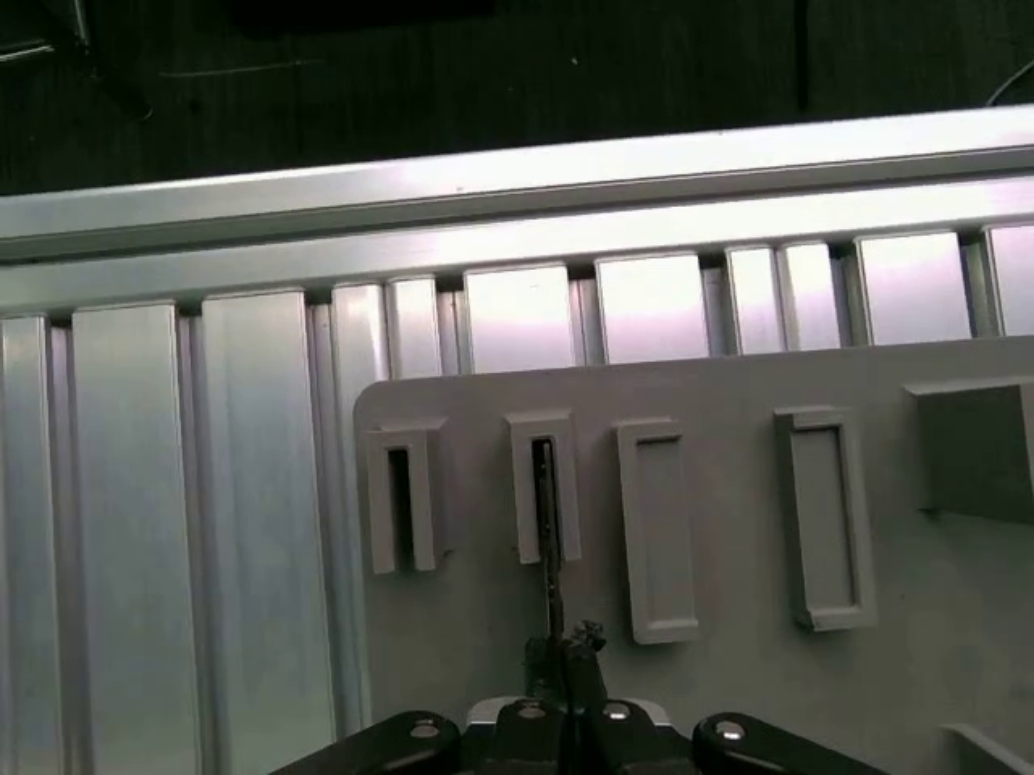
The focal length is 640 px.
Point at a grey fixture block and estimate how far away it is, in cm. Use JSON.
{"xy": [816, 436], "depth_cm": 17.1}
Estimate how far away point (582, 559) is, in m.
0.177
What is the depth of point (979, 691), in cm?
17.5
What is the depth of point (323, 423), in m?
0.187
